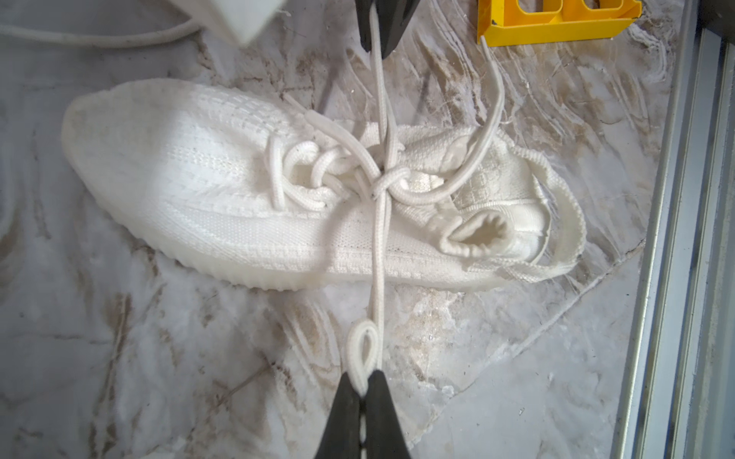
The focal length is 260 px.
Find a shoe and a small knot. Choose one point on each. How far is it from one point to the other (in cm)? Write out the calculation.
Shoe: pixel (213, 169), depth ≈ 11.0 cm
Small knot: pixel (399, 173), depth ≈ 10.0 cm
Offset across the image ≈ 7.8 cm
Depth offset = 11.0 - 10.0 = 1.0 cm
Straight-line distance = √(offset across the image² + depth offset²) = √(7.8² + 1.0²) = 7.9 cm
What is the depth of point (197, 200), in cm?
10.9
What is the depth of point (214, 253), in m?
0.114
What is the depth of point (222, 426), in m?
0.140
